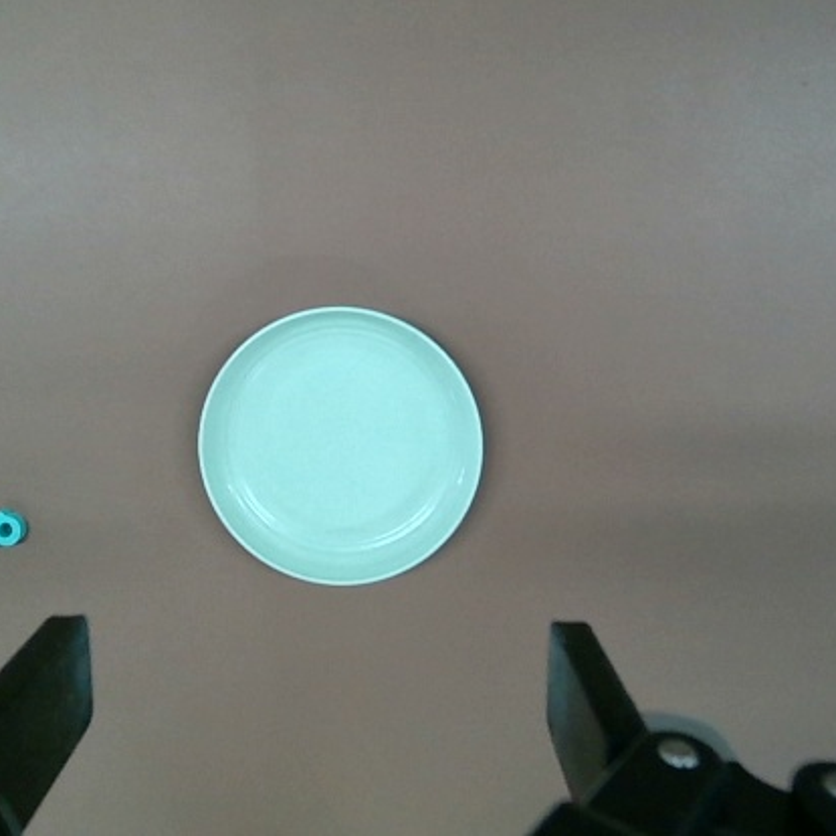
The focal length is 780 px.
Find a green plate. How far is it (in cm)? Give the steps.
Location: (340, 431)
Opposite edges: (241, 346), (439, 544)
Size in the image = √((439 - 241)² + (544 - 346)²) = 280 px
Real size ≈ 19.8 cm
Distance = focal length × real size / size in the image = 780 × 19.8 / 280 = 55.2 cm
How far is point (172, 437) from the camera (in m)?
0.576
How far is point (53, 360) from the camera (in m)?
0.572
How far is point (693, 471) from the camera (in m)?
0.563
